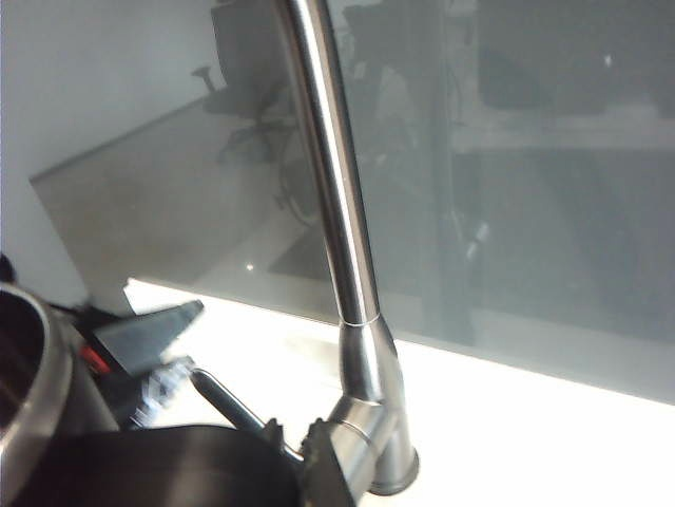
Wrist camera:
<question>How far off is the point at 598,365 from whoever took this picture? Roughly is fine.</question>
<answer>0.31 m.</answer>
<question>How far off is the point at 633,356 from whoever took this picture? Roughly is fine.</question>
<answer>0.29 m.</answer>
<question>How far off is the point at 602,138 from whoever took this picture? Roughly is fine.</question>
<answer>0.24 m.</answer>
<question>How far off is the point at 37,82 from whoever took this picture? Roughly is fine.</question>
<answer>0.42 m.</answer>
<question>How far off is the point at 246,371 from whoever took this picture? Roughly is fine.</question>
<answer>0.45 m.</answer>
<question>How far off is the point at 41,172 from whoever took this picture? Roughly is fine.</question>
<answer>0.49 m.</answer>
